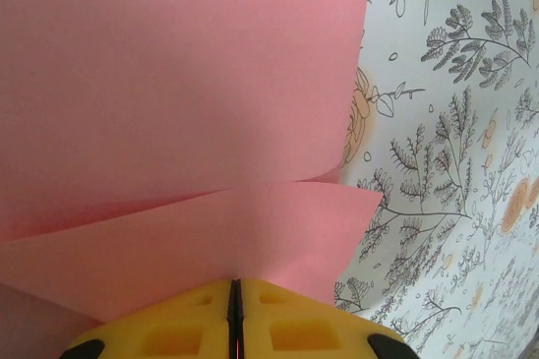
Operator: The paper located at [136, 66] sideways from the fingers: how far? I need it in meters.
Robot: left 0.017 meters
